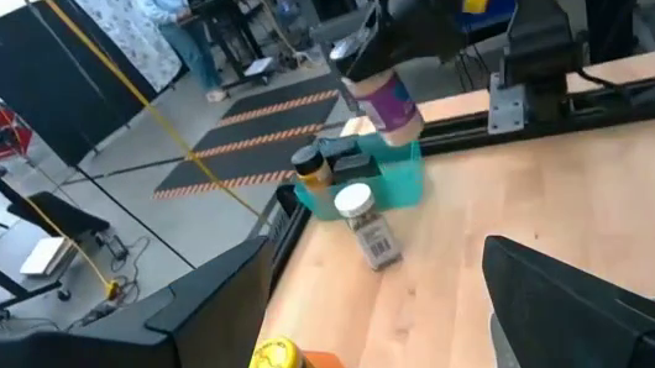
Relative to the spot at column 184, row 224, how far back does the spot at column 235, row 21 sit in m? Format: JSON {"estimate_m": 1.61}
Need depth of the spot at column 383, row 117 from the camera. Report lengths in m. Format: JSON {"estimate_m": 0.39}
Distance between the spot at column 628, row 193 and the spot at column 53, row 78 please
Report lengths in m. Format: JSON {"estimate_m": 5.63}
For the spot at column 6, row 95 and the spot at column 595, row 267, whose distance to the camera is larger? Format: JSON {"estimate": "spot at column 6, row 95"}
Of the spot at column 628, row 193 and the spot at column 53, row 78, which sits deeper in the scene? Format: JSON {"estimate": "spot at column 53, row 78"}
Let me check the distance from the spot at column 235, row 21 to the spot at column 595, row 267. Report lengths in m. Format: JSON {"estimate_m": 4.45}
